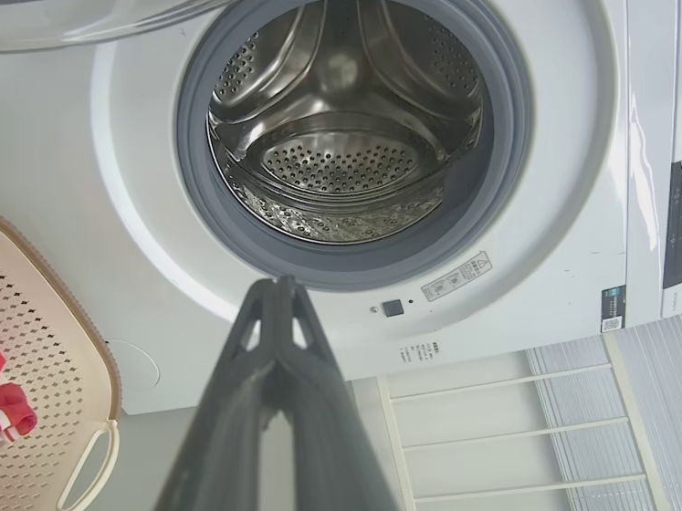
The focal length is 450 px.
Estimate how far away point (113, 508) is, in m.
0.685
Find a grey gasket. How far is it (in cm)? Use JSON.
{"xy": [194, 130], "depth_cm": 45.7}
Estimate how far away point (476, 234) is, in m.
0.484
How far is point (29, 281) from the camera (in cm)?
50.2
